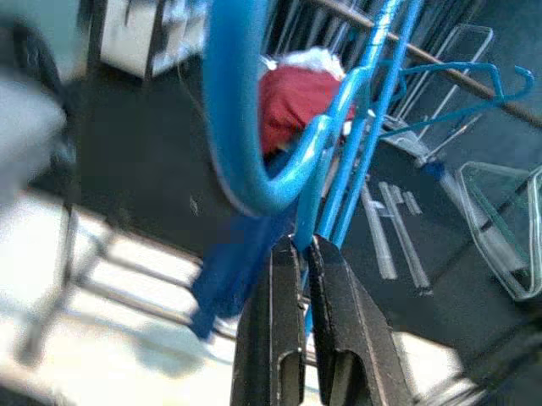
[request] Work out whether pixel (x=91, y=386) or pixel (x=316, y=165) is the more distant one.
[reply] Pixel (x=91, y=386).
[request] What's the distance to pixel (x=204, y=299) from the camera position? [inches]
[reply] Around 30.6 inches.
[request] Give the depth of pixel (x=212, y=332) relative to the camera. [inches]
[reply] Around 32.7 inches.
